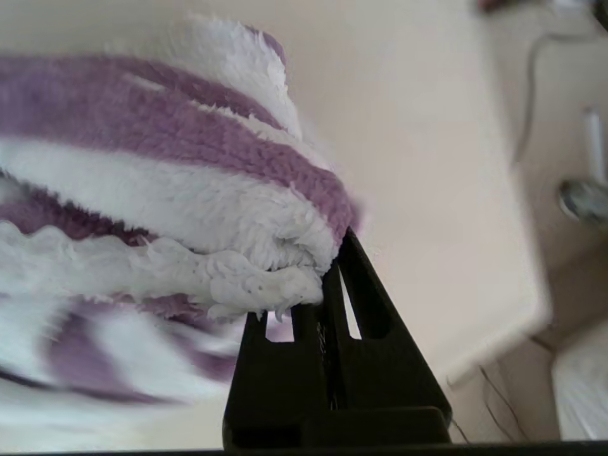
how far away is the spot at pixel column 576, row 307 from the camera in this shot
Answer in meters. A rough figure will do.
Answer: 1.26 m
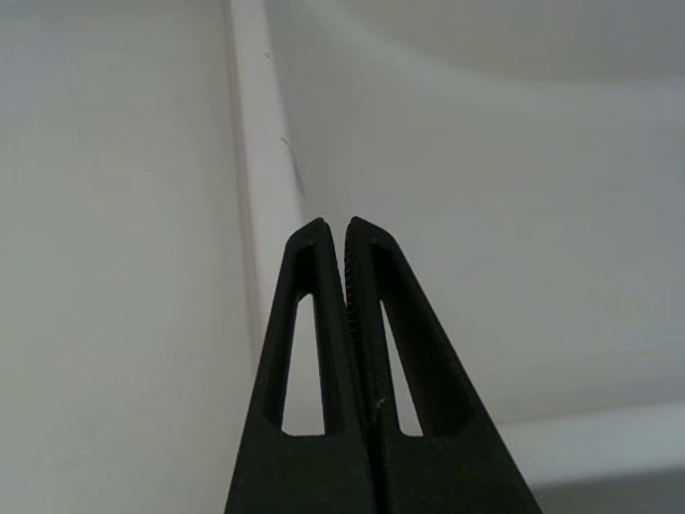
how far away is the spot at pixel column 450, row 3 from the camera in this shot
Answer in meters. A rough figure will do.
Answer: 0.41 m
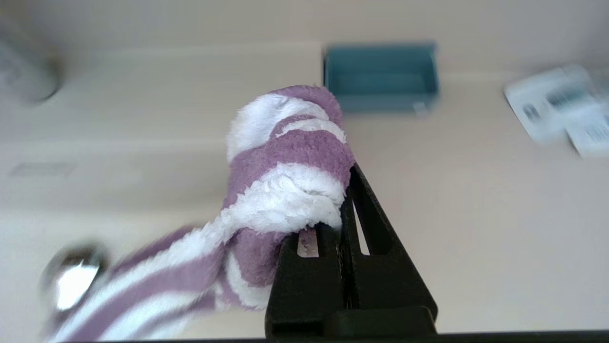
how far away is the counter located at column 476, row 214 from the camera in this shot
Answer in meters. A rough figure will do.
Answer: 0.29 m
